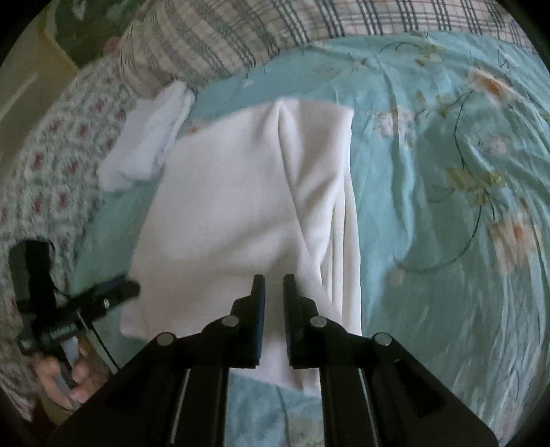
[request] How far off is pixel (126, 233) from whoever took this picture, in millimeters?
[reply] roughly 393mm
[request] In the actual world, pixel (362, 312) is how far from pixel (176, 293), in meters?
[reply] roughly 0.152m
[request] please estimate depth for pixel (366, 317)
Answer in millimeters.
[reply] roughly 135mm
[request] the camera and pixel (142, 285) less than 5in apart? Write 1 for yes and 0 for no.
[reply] 0
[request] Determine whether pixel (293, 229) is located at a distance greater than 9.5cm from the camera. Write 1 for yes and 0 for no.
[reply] 1
